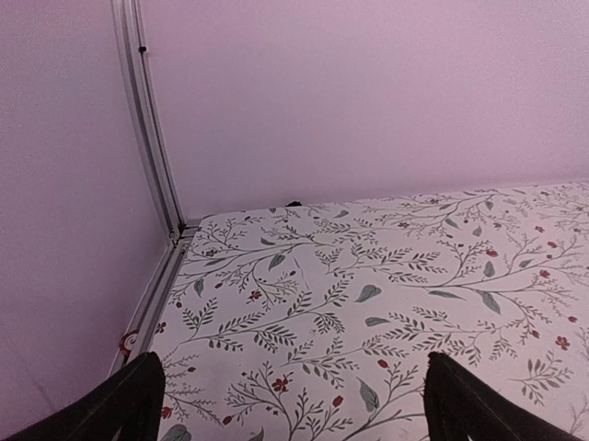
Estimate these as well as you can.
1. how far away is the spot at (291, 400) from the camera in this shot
roughly 21.4 cm
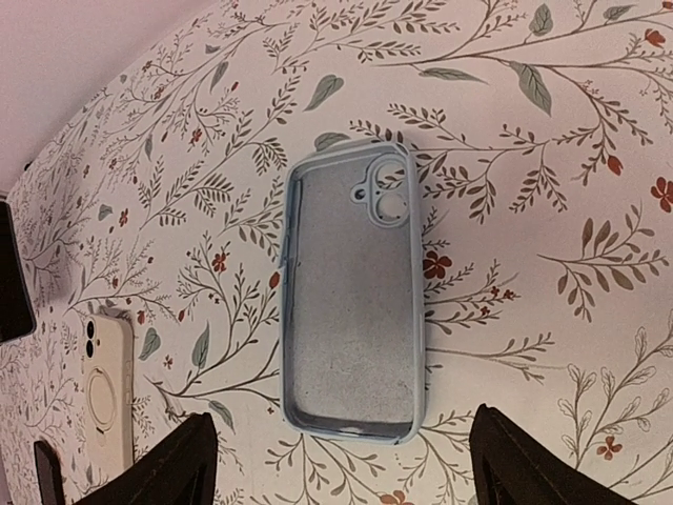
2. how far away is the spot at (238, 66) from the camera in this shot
roughly 26.4 cm
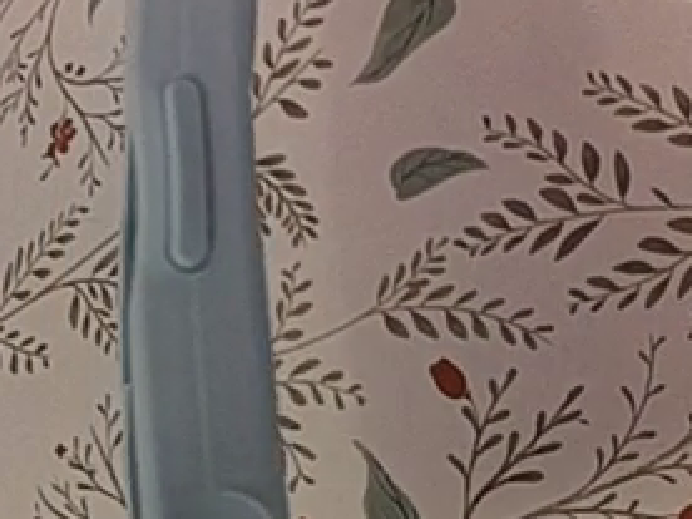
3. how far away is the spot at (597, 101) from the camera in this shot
roughly 18.1 cm
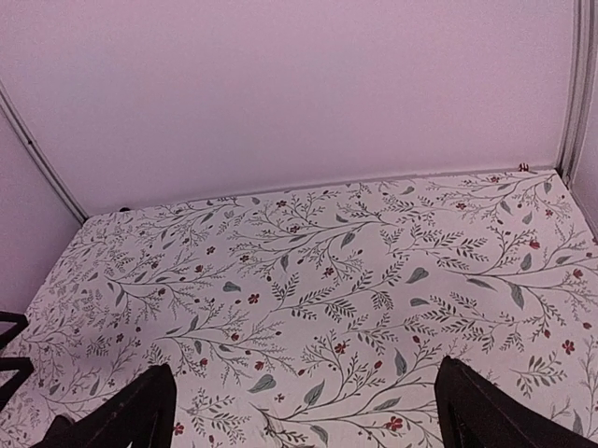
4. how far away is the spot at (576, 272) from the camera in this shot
roughly 29.6 cm
